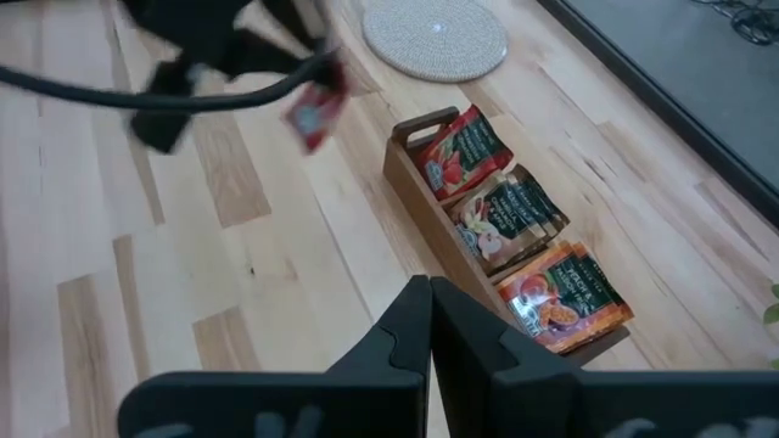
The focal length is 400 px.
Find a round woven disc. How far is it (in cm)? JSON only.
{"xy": [436, 38], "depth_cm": 52.1}
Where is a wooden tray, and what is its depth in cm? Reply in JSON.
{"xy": [464, 271], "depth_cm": 32.3}
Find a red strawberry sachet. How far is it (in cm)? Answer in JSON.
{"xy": [466, 153], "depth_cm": 35.2}
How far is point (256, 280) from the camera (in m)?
0.333
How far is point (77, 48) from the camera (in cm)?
44.9
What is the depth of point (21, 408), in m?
0.268
